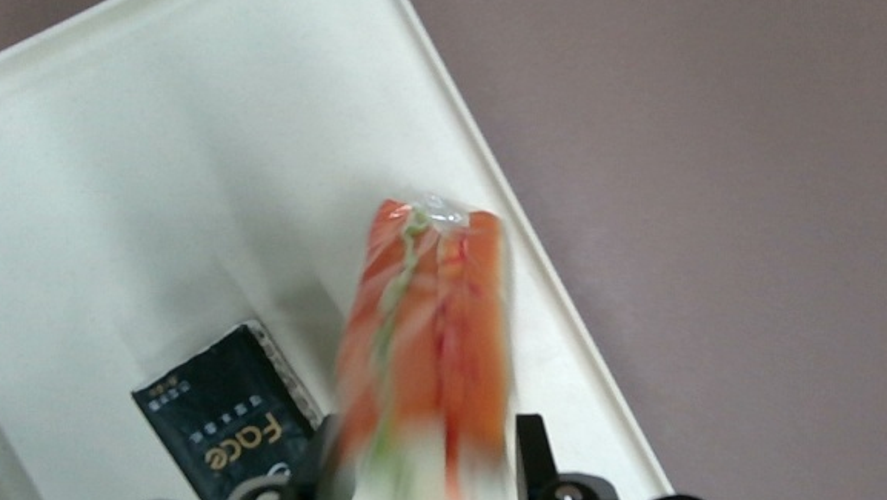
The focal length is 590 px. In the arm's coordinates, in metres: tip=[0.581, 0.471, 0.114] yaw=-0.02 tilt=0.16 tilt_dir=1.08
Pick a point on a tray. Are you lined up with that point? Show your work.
Tray: pixel (194, 146)
Spot straight below the gripper: (438, 439)
Offset right in the picture: about -0.108 m
Offset up in the picture: about 0.097 m
Picture right, in the arm's axes = (cos(yaw), sin(yaw)) = (cos(-0.02), sin(-0.02)) = (1.000, -0.020)
Picture up, in the arm's axes = (-sin(yaw), cos(yaw)) = (0.020, 1.000)
Move = offset right * picture right + offset up * picture up = -0.108 * (1.000, -0.020) + 0.097 * (0.020, 1.000) = (-0.106, 0.099) m
New position = tip + move = (0.581, 0.471) + (-0.106, 0.099) = (0.475, 0.570) m
Distance to move = sqrt((-0.106)^2 + 0.099^2) = 0.145 m
Lined up (within 0.02 m)? 0.145 >= 0.02, so no
